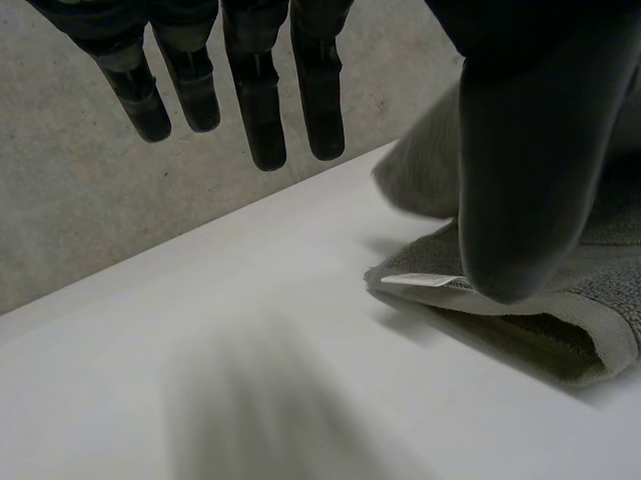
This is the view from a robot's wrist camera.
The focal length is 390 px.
From the lens, the spot at (146, 271) is about 56 centimeters away.
The estimated depth of the spot at (228, 184) from the camera is 67 centimeters.
From the camera, the spot at (417, 103) is more distant than the spot at (118, 293) by 27 centimeters.
Looking at the spot at (81, 293) and the spot at (379, 147), what sits nearer the lens is the spot at (81, 293).
